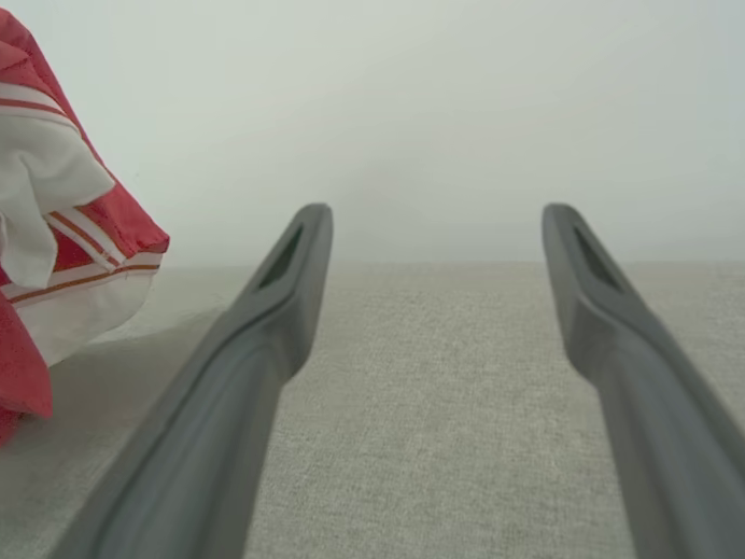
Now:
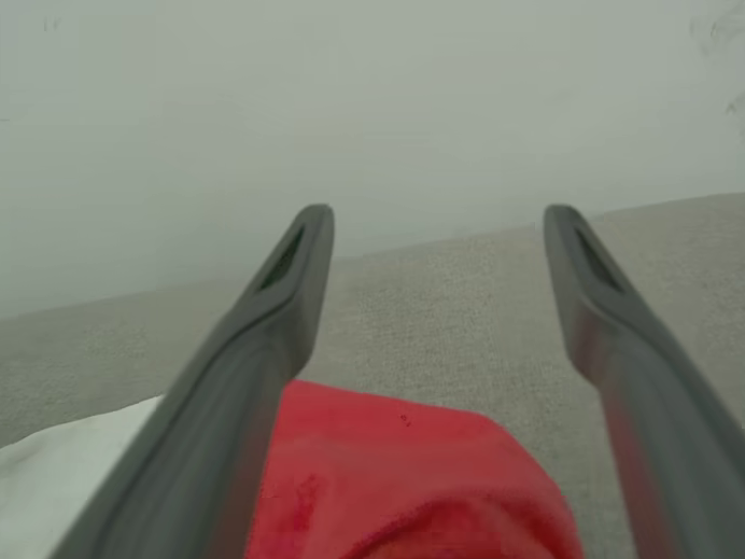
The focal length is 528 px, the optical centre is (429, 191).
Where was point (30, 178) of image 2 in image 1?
[239, 136]
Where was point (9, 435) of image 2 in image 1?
hidden
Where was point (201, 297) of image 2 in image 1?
[405, 284]
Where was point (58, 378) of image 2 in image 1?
hidden
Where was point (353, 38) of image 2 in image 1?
[585, 17]
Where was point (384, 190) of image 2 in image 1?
[590, 189]
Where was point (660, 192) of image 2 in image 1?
out of view
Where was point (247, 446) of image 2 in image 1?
on the gripper
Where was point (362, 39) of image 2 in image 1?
[594, 18]
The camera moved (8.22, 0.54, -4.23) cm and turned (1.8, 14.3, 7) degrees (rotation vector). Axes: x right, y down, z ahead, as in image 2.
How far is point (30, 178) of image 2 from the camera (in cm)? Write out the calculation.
In image 1: (239, 136)
Lens distortion: too large to triangulate
Depth ≈ 63.8 cm
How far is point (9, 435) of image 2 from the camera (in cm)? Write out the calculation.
In image 1: hidden, so can't triangulate
Depth ≈ 32.1 cm
